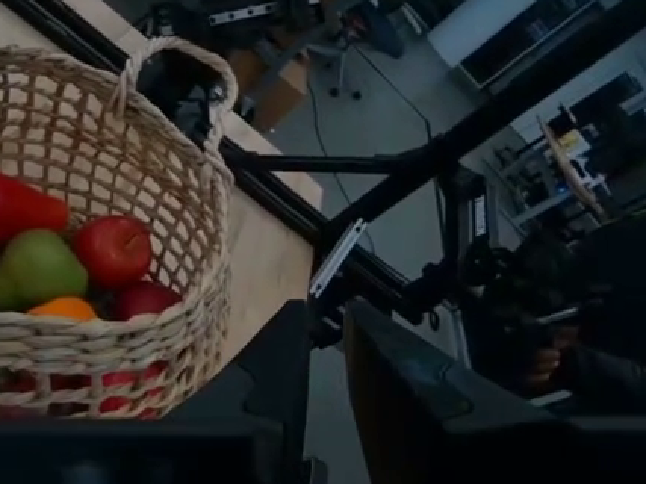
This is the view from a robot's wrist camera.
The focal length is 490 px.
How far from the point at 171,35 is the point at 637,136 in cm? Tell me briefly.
~462.6 cm
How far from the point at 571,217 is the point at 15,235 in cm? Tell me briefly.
~389.3 cm
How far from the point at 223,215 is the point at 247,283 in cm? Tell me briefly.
~34.0 cm
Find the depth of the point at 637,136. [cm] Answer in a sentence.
Its depth is about 418.0 cm.
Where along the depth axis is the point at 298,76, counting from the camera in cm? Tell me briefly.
Close to 239.9 cm.
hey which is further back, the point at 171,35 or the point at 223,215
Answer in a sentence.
The point at 171,35 is further away.
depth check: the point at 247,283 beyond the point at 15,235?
Yes
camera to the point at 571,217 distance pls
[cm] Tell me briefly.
370.9 cm from the camera.
